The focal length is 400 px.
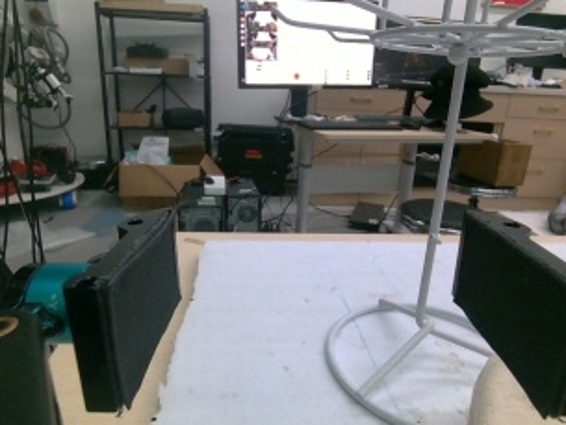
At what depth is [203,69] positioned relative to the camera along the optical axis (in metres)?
3.085

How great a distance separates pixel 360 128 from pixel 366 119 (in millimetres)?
288

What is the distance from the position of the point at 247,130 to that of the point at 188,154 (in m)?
0.469

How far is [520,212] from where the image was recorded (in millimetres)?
2957

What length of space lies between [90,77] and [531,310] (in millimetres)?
3633

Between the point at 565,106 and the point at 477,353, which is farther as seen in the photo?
the point at 565,106

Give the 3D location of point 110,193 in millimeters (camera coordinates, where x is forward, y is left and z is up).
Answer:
(2943, 1276, 137)

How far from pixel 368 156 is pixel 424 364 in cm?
255.9

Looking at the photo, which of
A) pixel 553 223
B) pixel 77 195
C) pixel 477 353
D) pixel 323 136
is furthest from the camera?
pixel 77 195

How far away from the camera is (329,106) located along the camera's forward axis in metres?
2.703

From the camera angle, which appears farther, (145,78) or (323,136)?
(145,78)

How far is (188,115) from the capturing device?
10.164ft

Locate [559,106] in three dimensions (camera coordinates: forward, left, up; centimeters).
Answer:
(286.3, -196.2, 75.1)

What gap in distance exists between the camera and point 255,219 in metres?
1.819

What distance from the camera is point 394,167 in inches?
84.22

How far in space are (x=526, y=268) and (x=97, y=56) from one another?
363.0cm

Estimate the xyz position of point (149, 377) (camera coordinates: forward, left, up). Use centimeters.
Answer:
(25.7, 8.6, -10.7)

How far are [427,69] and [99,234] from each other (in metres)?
1.913

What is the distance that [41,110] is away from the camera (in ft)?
10.171

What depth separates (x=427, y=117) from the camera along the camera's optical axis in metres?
1.791

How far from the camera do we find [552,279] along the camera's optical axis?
71 mm

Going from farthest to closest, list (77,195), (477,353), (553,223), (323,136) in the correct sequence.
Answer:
(77,195) → (553,223) → (323,136) → (477,353)
